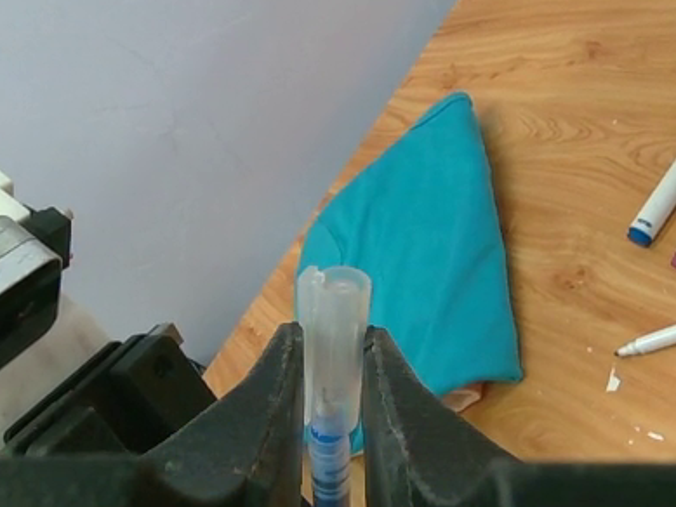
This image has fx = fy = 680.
**the depth at the spot at pixel (164,273) (mm)? Leave out the unit.**
808

**Which sits closer to the camera, the spot at pixel (643,344) or the spot at pixel (218,471), in this frame?**
spot at pixel (218,471)

**What's the camera's distance to the spot at pixel (47,302) (mm)? Leave out the unit.**
208

